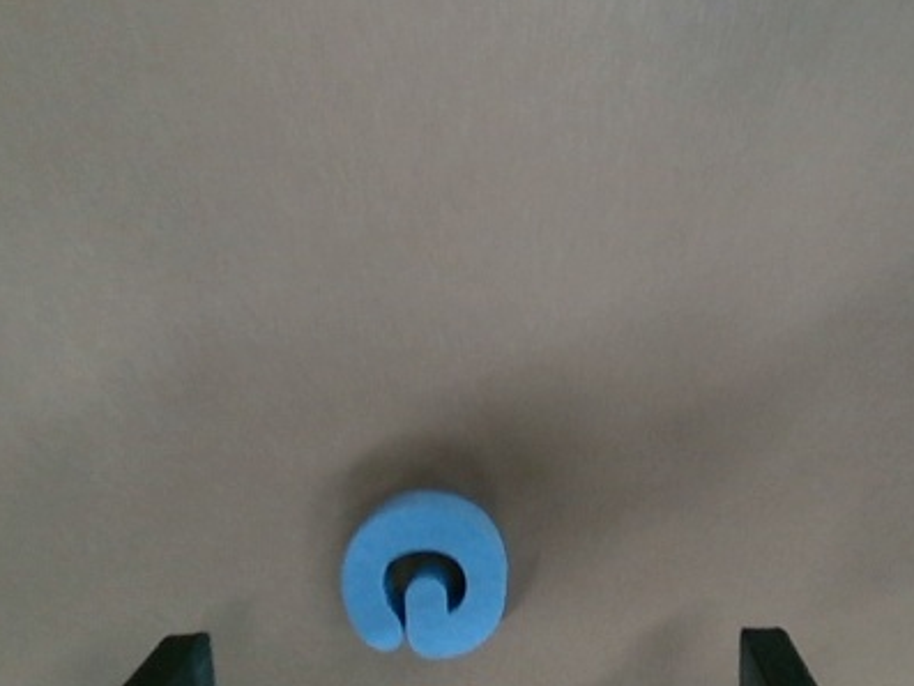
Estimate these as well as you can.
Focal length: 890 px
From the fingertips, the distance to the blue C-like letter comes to 25 mm.
